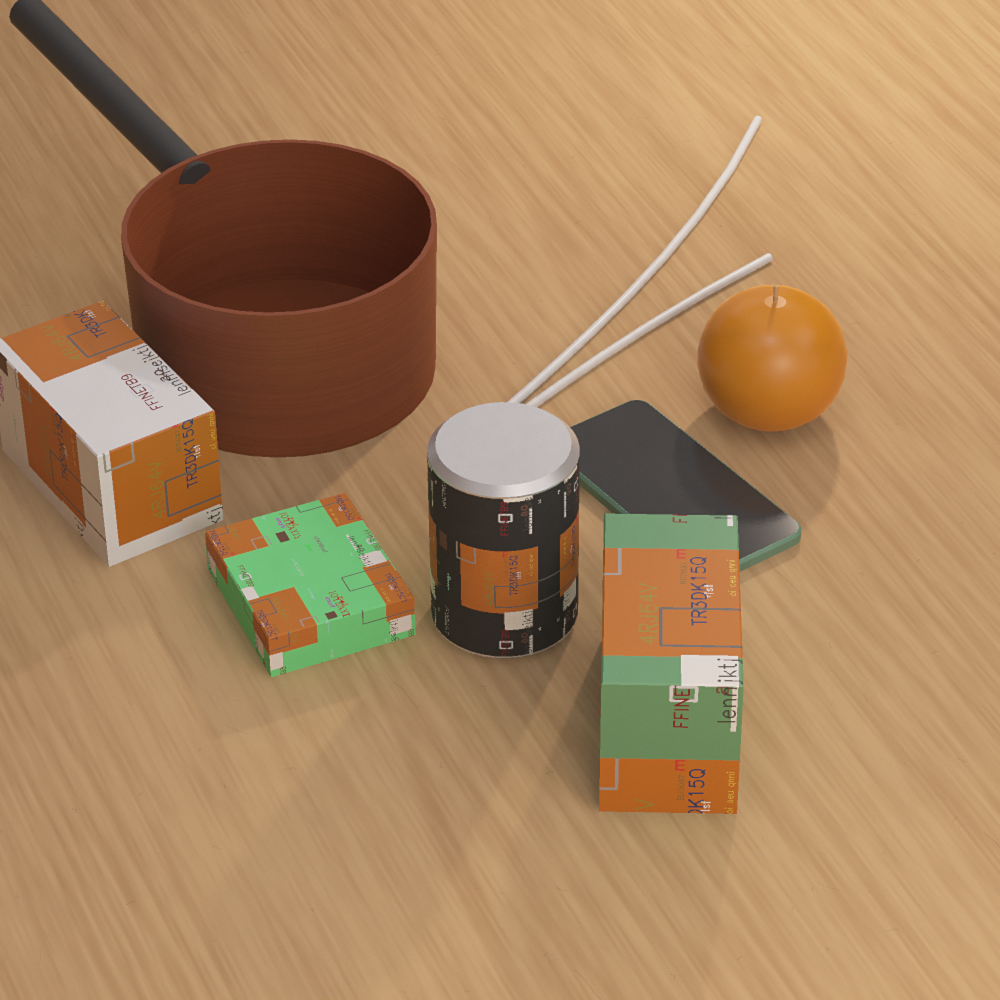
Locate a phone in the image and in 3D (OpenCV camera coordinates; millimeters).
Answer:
(674, 478), at (92, -11, 1722)

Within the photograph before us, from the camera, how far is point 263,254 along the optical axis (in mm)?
1863

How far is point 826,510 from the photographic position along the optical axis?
5.619 ft

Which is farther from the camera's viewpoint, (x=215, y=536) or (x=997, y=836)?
(x=215, y=536)

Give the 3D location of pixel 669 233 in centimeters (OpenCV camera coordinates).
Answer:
(10.0, -15.7, 191.6)

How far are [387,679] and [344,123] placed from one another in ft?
1.694

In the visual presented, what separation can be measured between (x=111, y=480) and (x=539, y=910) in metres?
0.333

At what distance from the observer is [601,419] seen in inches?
69.38

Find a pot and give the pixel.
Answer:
(270, 259)

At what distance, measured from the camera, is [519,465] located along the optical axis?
1566 mm

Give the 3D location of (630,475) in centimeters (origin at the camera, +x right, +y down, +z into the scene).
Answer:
(6.9, -1.3, 172.4)

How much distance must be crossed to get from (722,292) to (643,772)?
431 millimetres

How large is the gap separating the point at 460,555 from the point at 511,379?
0.241 meters

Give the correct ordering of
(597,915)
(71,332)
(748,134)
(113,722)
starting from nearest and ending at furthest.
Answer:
(597,915) → (113,722) → (71,332) → (748,134)

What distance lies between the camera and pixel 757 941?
1471 mm

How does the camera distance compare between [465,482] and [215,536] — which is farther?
[215,536]

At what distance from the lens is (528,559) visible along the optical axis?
1580 millimetres

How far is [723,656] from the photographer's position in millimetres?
1499

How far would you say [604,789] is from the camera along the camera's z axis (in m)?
1.527
